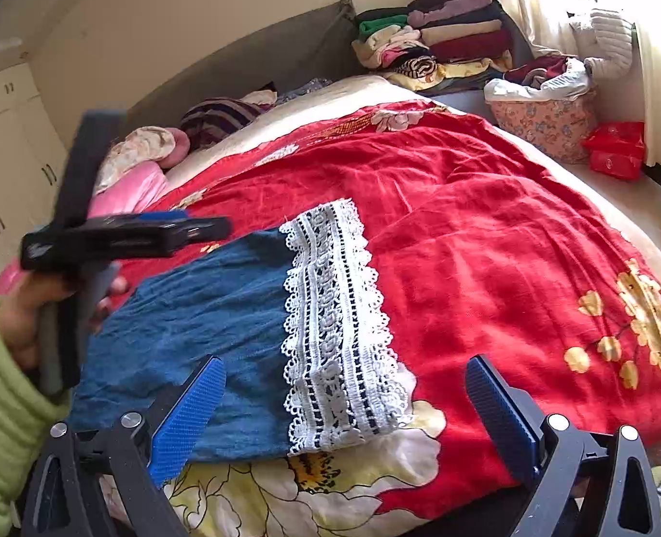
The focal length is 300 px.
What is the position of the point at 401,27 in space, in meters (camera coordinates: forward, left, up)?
(1.244, -0.387, 1.382)

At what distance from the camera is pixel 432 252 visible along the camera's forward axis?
0.208 m

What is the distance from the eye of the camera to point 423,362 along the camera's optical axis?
154mm

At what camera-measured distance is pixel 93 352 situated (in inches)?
10.57

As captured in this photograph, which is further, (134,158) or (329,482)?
(134,158)

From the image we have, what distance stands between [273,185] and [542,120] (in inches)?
48.32

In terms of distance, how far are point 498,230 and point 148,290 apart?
373mm

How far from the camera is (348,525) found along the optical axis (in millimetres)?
106

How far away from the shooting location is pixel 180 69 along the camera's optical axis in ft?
5.776

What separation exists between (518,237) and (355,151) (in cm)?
26.2

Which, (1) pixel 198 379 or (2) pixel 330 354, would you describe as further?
(2) pixel 330 354

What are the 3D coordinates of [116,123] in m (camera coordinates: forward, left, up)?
(0.137, 0.138, 0.094)

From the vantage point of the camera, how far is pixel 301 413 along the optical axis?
0.487 ft

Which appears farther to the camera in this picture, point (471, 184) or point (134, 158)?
point (134, 158)

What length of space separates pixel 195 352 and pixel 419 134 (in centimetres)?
36.4

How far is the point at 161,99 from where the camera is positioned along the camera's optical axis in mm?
1776

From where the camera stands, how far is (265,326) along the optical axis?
205 mm

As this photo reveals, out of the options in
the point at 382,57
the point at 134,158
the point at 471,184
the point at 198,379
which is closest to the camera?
the point at 198,379

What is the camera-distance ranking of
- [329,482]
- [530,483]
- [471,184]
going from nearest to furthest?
[530,483] → [329,482] → [471,184]

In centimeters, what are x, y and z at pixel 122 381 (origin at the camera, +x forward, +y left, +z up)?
(22.0, 20.2, -10.6)

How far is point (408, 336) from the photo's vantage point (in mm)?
169

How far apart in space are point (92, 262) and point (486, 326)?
0.809 ft

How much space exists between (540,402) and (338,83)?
176.9 centimetres
